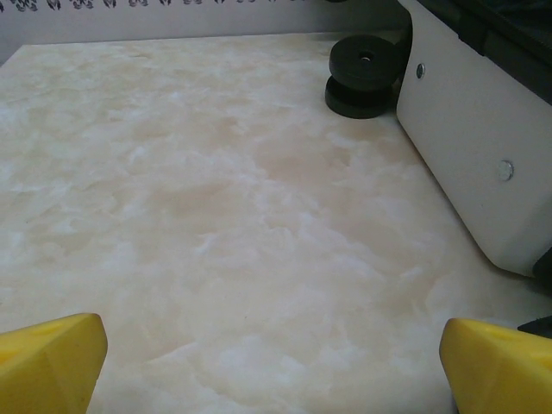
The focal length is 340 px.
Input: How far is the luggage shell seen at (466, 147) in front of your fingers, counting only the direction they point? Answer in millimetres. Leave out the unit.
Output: 116
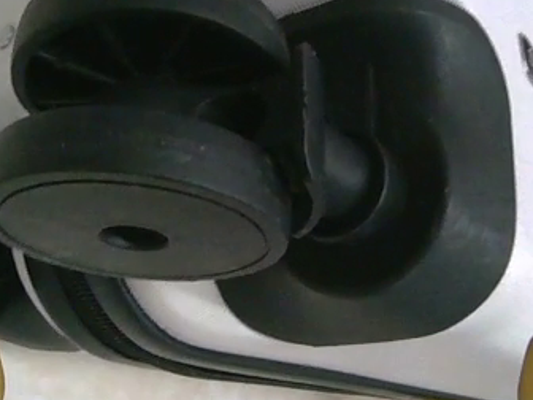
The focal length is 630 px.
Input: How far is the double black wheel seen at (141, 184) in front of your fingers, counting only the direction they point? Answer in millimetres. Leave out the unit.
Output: 15
